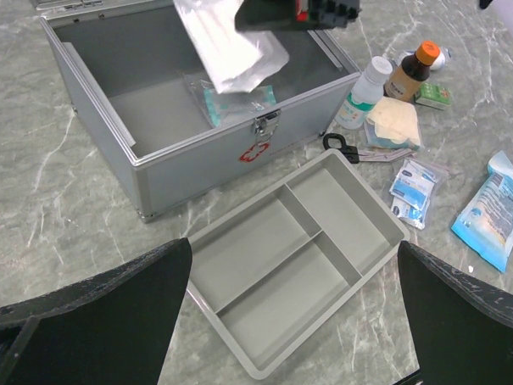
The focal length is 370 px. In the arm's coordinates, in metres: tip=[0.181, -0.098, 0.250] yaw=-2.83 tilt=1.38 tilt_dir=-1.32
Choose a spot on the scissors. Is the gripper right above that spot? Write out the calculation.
Scissors: at (357, 156)
Going straight down, the gripper lands at: (225, 328)
Gap right in the picture ≈ 0.152 m
Gap up in the picture ≈ 0.236 m
Picture right, in the arm's axes = (cos(yaw), sin(yaw)) = (cos(-2.83), sin(-2.83)) = (-0.952, -0.307)
Picture up, in the arm's axes = (-sin(yaw), cos(yaw)) = (0.307, -0.952)
Move = gap right · picture right + gap up · picture up = 0.152 · (-0.952, -0.307) + 0.236 · (0.307, -0.952) = (-0.072, -0.271) m
Goal = tip + move = (0.181, -0.098) + (-0.072, -0.271) = (0.109, -0.369) m
Distance to move = √((-0.072)² + (-0.271)²) = 0.280 m
Lined up (within 0.02 m)? 0.280 ≥ 0.02, so no
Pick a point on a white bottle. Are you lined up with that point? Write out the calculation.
White bottle: at (367, 92)
Going straight down, the gripper lands at: (225, 328)
Gap right in the picture ≈ 0.137 m
Gap up in the picture ≈ 0.286 m
Picture right, in the arm's axes = (cos(yaw), sin(yaw)) = (cos(-2.83), sin(-2.83)) = (-0.952, -0.307)
Picture up, in the arm's axes = (-sin(yaw), cos(yaw)) = (0.307, -0.952)
Move = gap right · picture right + gap up · picture up = 0.137 · (-0.952, -0.307) + 0.286 · (0.307, -0.952) = (-0.043, -0.314) m
Goal = tip + move = (0.181, -0.098) + (-0.043, -0.314) = (0.138, -0.412) m
Distance to move = √((-0.043)² + (-0.314)²) = 0.317 m
Lined up (within 0.02 m)? 0.317 ≥ 0.02, so no
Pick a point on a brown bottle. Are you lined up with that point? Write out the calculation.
Brown bottle: at (409, 75)
Going straight down, the gripper lands at: (225, 328)
Gap right in the picture ≈ 0.210 m
Gap up in the picture ≈ 0.347 m
Picture right, in the arm's axes = (cos(yaw), sin(yaw)) = (cos(-2.83), sin(-2.83)) = (-0.952, -0.307)
Picture up, in the arm's axes = (-sin(yaw), cos(yaw)) = (0.307, -0.952)
Move = gap right · picture right + gap up · picture up = 0.210 · (-0.952, -0.307) + 0.347 · (0.307, -0.952) = (-0.093, -0.395) m
Goal = tip + move = (0.181, -0.098) + (-0.093, -0.395) = (0.088, -0.493) m
Distance to move = √((-0.093)² + (-0.395)²) = 0.406 m
Lined up (within 0.02 m)? 0.406 ≥ 0.02, so no
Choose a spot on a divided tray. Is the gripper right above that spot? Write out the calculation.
Divided tray: at (289, 253)
Going straight down, the gripper lands at: (225, 328)
Gap right in the picture ≈ 0.066 m
Gap up in the picture ≈ 0.089 m
Picture right, in the arm's axes = (cos(yaw), sin(yaw)) = (cos(-2.83), sin(-2.83)) = (-0.952, -0.307)
Picture up, in the arm's axes = (-sin(yaw), cos(yaw)) = (0.307, -0.952)
Move = gap right · picture right + gap up · picture up = 0.066 · (-0.952, -0.307) + 0.089 · (0.307, -0.952) = (-0.036, -0.105) m
Goal = tip + move = (0.181, -0.098) + (-0.036, -0.105) = (0.145, -0.203) m
Distance to move = √((-0.036)² + (-0.105)²) = 0.111 m
Lined up (within 0.02 m)? 0.111 ≥ 0.02, so no
